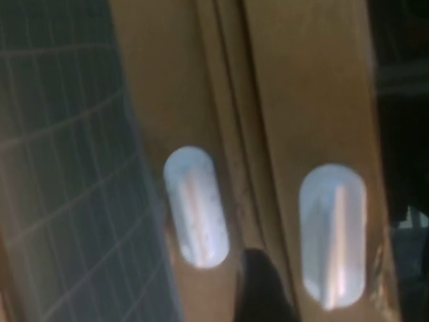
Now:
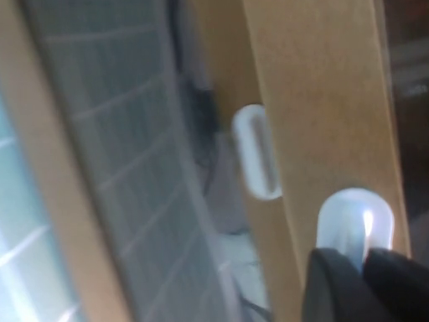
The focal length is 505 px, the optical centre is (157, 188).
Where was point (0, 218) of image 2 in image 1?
out of view
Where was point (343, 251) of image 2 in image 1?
moved
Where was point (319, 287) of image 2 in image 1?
on the gripper
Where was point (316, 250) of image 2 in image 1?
on the gripper
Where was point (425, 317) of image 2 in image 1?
on the gripper
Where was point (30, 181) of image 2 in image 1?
out of view
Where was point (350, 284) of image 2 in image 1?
on the gripper
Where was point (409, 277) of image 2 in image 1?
on the gripper
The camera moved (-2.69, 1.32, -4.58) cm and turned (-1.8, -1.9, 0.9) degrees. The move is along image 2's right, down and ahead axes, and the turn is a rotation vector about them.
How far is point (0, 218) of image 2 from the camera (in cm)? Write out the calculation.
Match in image 1: out of view, so can't triangulate
Depth ≈ 24.8 cm
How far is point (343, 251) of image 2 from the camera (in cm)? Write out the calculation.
Match in image 1: it moved, so can't triangulate
Depth ≈ 11.7 cm
